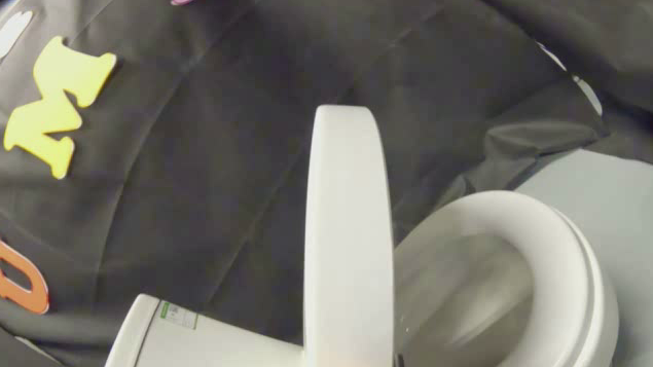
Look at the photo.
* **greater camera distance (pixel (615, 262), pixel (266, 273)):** pixel (266, 273)
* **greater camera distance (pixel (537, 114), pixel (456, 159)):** pixel (456, 159)
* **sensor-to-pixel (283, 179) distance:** 90.7 cm
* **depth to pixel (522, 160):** 84.3 cm
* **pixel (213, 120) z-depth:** 80.9 cm
